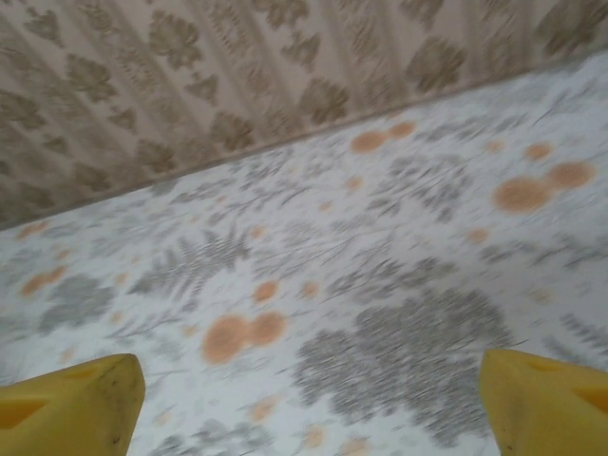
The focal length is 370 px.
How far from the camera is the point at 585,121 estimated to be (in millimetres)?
331

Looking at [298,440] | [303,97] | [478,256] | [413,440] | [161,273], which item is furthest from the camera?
[303,97]

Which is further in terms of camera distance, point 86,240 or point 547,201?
point 86,240

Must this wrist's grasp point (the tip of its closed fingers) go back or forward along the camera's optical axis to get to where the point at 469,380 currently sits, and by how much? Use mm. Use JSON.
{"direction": "forward", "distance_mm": 140}

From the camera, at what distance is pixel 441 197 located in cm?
33.9

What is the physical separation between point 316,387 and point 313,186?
0.220m

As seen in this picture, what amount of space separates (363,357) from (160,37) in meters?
0.427

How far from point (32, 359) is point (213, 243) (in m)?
0.241

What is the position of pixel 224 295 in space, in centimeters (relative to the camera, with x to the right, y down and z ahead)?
(-8.0, 6.7, 36.3)

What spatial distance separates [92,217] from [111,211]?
4.0 centimetres

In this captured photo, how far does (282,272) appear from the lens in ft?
1.163

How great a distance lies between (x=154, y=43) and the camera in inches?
17.63

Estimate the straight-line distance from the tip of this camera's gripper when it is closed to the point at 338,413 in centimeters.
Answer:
18.4

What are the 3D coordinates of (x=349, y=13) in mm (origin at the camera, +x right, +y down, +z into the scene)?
(47, -236, 406)

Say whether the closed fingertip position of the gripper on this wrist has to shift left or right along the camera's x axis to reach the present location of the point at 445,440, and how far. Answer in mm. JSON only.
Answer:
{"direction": "right", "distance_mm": 81}

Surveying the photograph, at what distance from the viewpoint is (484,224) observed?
0.303 meters

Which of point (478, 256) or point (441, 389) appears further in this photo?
point (478, 256)

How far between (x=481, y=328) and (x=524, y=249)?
7.3 centimetres

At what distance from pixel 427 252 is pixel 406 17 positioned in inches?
10.60

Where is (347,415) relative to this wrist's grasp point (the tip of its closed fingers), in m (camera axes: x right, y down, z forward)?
(0.026, 0.091, 0.155)

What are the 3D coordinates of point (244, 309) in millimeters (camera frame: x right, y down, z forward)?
(-57, 75, 343)

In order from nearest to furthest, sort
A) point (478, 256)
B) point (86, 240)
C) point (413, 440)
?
point (413, 440), point (478, 256), point (86, 240)

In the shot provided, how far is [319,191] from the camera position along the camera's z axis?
0.410 m

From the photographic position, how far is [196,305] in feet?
1.212

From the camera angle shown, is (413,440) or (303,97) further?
(303,97)

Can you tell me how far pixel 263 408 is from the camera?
27.4 cm

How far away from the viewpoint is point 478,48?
421 mm
